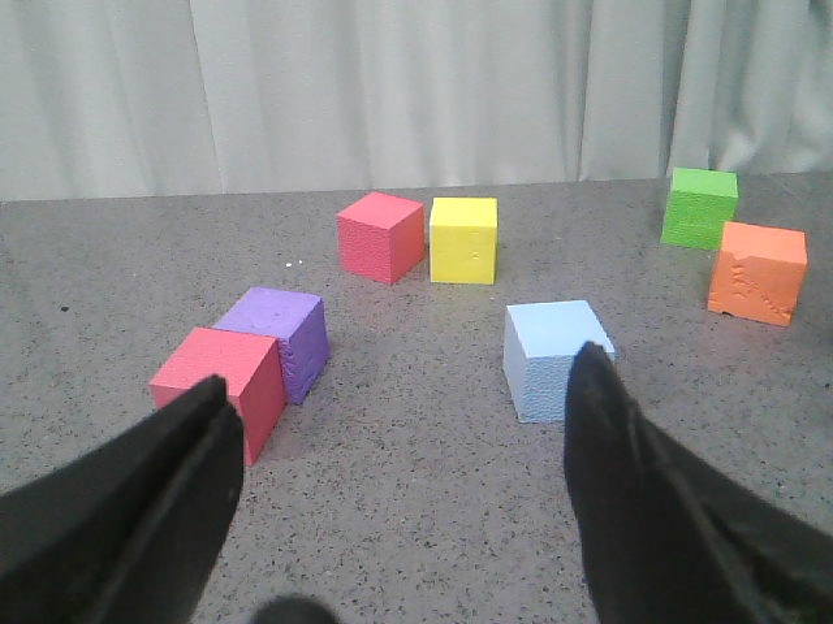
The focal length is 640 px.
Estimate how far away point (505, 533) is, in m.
0.370
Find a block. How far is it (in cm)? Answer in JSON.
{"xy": [759, 273], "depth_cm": 51.8}
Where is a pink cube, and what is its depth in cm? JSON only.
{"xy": [244, 358], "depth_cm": 41.6}
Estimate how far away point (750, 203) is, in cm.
73.1
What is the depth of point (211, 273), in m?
0.631
